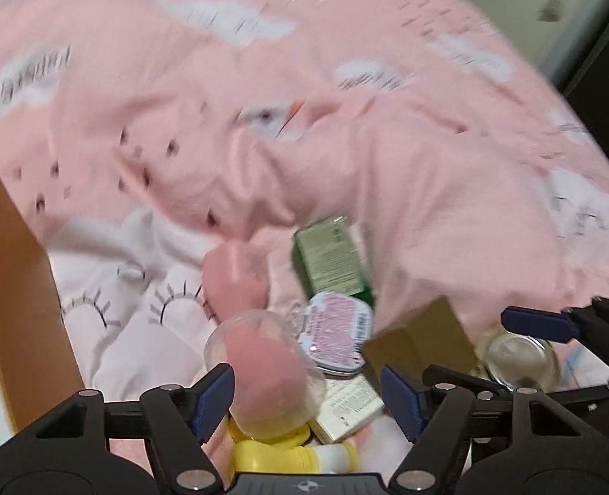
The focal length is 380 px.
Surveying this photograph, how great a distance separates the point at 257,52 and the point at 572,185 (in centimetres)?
46.5

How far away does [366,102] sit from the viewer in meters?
0.478

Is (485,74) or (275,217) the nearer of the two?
(275,217)

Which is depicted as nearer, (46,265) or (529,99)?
(46,265)

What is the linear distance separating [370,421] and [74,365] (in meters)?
0.198

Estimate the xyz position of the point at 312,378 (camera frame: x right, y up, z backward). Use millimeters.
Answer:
(5, -81, -223)

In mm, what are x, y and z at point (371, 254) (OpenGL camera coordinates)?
(53, -5, -296)

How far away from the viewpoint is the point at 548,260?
276 millimetres

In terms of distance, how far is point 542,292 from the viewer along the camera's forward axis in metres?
0.260

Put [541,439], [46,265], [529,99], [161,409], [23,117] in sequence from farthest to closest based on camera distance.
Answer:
[529,99] > [23,117] > [46,265] > [161,409] > [541,439]

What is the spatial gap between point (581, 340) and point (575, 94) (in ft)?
6.629

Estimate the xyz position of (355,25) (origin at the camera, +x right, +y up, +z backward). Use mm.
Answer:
(100, 449, -654)

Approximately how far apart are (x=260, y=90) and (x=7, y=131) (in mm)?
306

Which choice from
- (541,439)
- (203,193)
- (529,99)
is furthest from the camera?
(529,99)

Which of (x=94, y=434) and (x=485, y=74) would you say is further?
(x=485, y=74)

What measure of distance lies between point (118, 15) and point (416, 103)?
42.7 cm

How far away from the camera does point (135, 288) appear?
251 mm

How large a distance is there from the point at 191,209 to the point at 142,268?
0.064 metres

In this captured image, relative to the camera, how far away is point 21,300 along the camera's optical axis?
148 mm

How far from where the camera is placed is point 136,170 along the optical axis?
29.1 cm

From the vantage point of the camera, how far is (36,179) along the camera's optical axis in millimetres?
255

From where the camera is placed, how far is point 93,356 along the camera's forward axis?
0.207m

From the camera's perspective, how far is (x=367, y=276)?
0.289 meters
